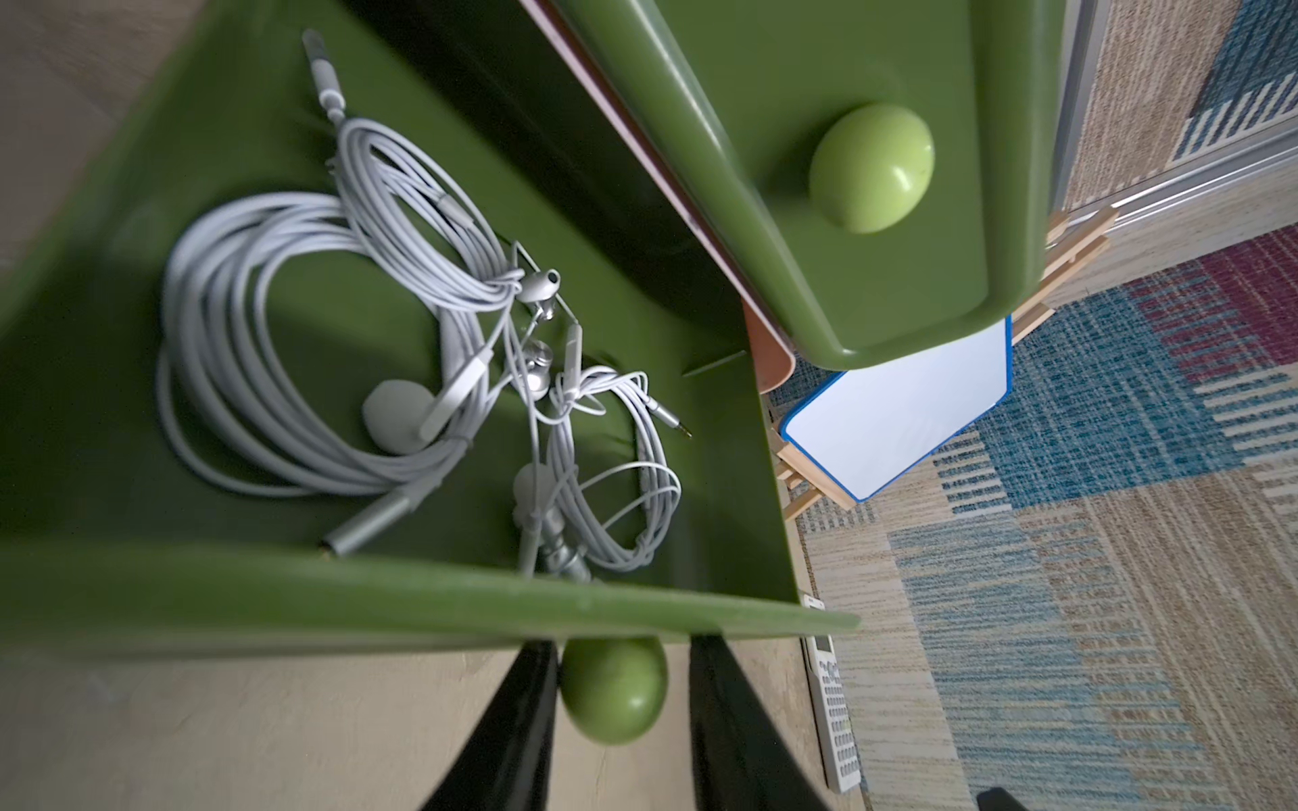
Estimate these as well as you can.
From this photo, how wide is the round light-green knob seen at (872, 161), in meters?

It's about 0.023 m across.

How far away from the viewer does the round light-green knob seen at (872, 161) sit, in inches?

Maybe 3.5 in.

